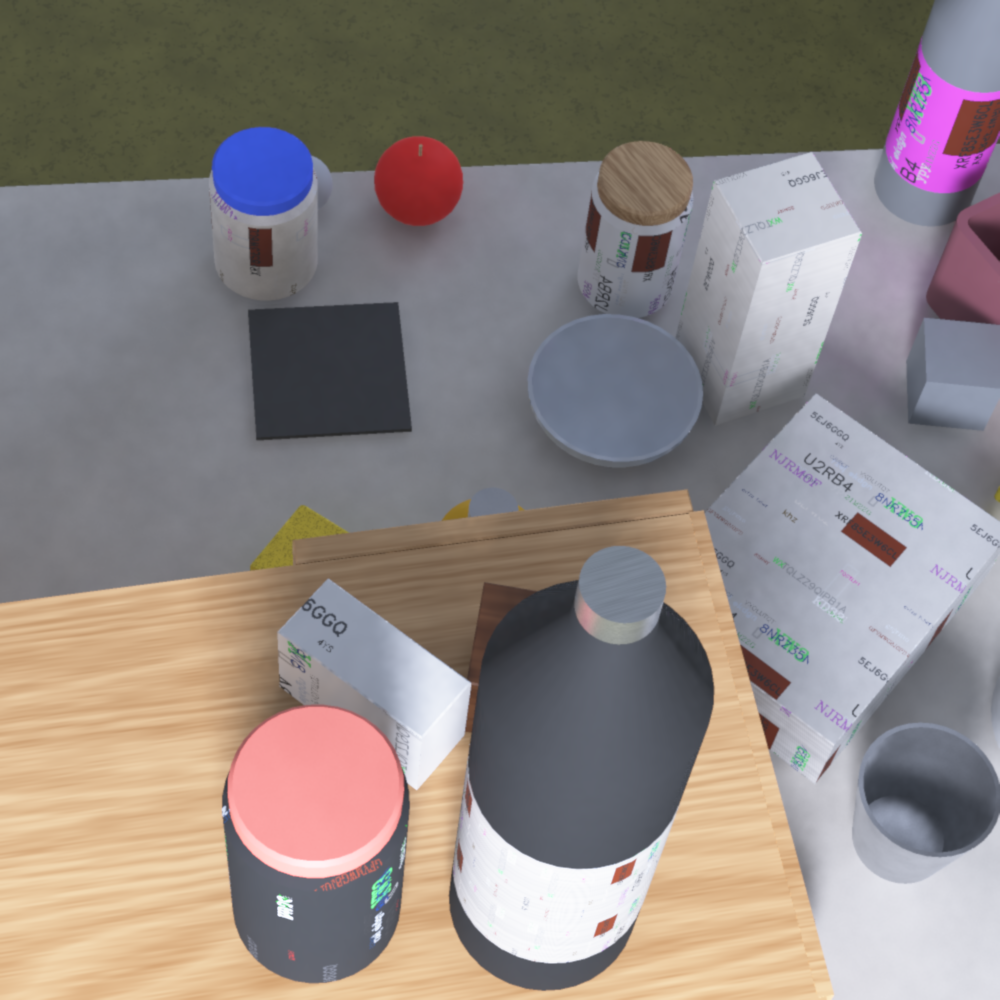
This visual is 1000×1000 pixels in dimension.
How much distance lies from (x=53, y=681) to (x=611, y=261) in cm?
59.5

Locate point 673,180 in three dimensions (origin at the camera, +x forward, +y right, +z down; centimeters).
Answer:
(145.9, 11.8, -21.7)

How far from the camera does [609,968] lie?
3.240 ft

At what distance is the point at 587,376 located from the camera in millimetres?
1517

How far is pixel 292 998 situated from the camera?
97.0 centimetres

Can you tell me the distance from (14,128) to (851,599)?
1328mm

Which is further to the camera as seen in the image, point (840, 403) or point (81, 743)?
point (840, 403)

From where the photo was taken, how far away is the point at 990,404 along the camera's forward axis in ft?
4.900

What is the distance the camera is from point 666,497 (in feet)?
3.666

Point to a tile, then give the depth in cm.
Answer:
[328, 371], 150.4 cm

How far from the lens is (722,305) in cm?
142.7

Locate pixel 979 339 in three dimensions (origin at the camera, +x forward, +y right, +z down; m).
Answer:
(1.496, 0.333, -0.112)

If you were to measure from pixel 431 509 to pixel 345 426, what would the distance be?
86 millimetres

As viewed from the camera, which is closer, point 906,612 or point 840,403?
point 906,612

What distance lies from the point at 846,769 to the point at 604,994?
0.441 metres

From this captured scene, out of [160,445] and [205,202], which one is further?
[205,202]

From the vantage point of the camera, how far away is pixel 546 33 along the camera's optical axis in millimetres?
2485

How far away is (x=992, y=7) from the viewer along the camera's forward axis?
1.433 m
